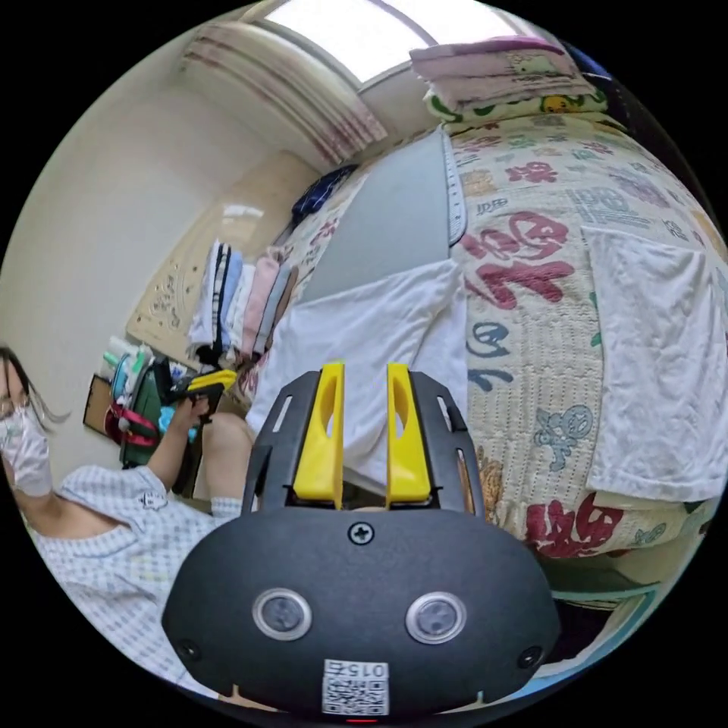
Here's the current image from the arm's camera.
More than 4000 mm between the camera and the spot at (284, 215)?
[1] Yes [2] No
2
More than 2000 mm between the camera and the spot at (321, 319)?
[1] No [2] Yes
1
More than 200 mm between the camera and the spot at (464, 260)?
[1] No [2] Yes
2
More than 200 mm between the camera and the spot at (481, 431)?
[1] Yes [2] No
1
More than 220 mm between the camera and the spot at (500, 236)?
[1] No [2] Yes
2
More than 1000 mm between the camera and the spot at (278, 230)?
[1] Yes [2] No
1
